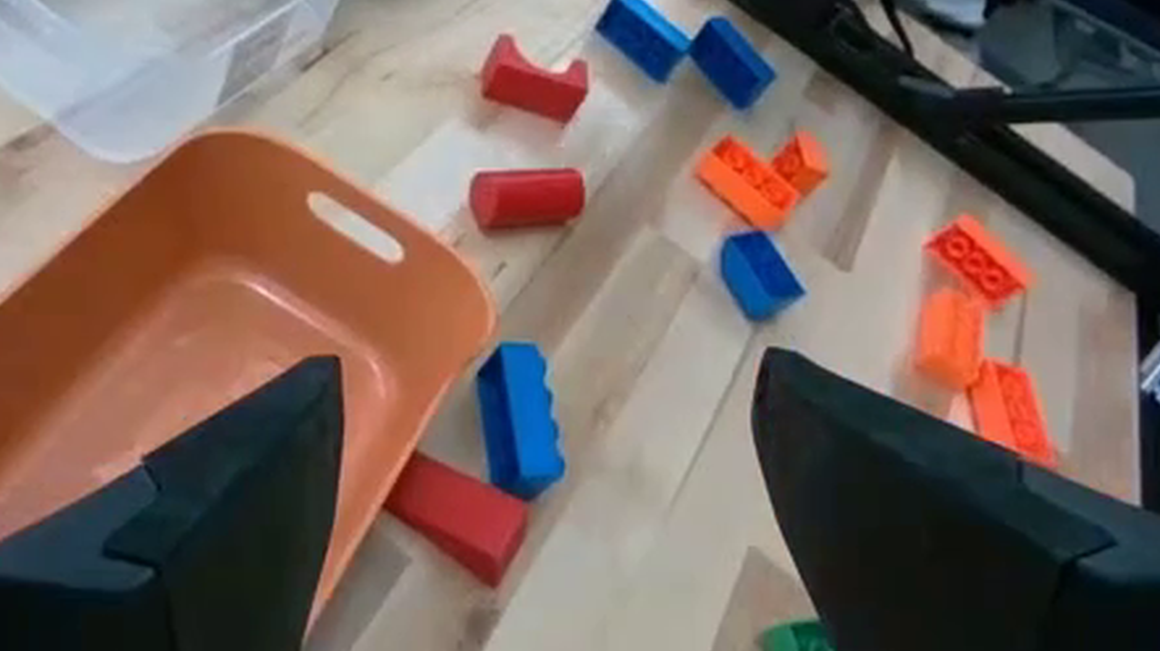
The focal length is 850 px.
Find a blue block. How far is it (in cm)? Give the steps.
Location: (515, 397)
Endpoints: (507, 342), (530, 497)
Size in pixels = sqrt((530 - 507)^2 + (497 - 342)^2) = 157 px
Real size ≈ 7.0 cm
Depth = focal length * real size / size in pixels = 850 * 7.0 / 157 = 37.9 cm
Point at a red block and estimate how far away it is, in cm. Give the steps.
Location: (468, 515)
Endpoints: (440, 547), (475, 482)
Size in pixels = sqrt((475 - 440)^2 + (547 - 482)^2) = 74 px
Real size ≈ 3.0 cm
Depth = focal length * real size / size in pixels = 850 * 3.0 / 74 = 34.5 cm
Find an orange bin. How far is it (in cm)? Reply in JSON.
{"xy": [245, 269], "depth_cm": 39.0}
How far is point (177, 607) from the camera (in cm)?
6.1
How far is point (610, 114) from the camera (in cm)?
56.9
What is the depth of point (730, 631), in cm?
38.4
